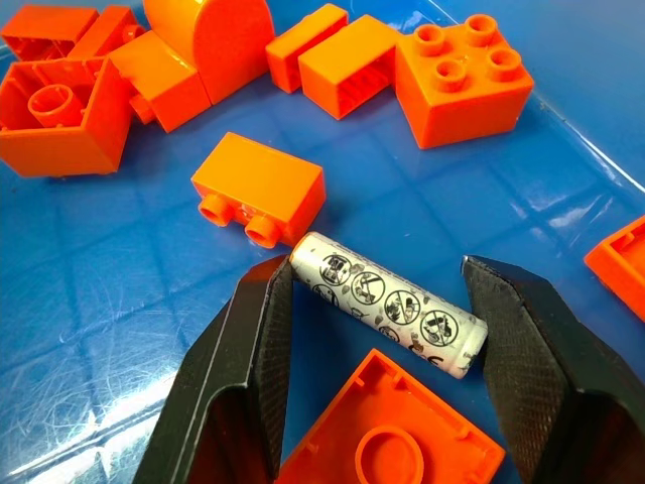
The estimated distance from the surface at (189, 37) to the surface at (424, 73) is 71 millimeters.
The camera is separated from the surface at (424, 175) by 122 millimeters.
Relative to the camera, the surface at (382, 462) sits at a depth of 84 millimeters.
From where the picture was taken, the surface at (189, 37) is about 119 millimeters away.
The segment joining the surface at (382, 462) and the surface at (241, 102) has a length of 120 millimeters.
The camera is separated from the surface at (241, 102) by 142 millimeters.
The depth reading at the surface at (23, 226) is 123 millimeters.
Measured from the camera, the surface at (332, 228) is 117 millimeters away.
